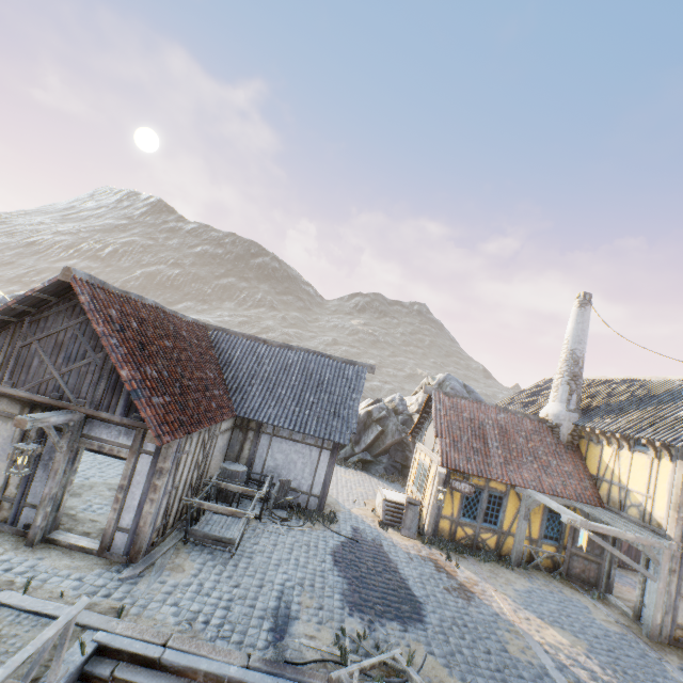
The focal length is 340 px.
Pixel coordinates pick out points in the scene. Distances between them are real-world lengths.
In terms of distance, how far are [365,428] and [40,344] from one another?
18449mm

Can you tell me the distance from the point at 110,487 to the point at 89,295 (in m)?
6.87

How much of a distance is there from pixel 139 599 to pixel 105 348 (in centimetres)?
528

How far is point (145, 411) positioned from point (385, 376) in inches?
2769

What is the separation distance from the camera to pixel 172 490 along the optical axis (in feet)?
28.1

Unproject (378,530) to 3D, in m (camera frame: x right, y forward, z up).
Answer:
(1.40, 12.97, -7.19)

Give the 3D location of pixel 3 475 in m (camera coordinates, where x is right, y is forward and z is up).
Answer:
(-7.75, 7.84, -3.07)

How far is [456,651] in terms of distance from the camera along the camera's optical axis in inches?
300

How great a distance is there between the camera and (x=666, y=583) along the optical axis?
1046cm

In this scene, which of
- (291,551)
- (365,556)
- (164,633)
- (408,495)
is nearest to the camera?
(164,633)

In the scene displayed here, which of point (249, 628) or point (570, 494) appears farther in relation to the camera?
point (570, 494)

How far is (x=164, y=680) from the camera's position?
5.49 metres

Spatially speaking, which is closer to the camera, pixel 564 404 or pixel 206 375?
pixel 206 375

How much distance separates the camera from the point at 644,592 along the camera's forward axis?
11008 mm

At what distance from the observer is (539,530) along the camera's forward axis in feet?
44.1

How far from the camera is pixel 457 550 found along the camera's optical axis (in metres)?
12.9

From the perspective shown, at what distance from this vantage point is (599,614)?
11.0 meters

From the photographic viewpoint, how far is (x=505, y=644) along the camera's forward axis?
27.3 ft

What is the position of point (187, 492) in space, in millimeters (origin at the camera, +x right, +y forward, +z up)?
(-4424, 9797, -4332)

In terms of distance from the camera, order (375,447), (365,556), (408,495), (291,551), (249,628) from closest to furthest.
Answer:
(249,628) < (291,551) < (365,556) < (408,495) < (375,447)

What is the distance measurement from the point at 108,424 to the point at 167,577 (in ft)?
12.1

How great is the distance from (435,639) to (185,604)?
561cm

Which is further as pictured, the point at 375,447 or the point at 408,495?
the point at 375,447
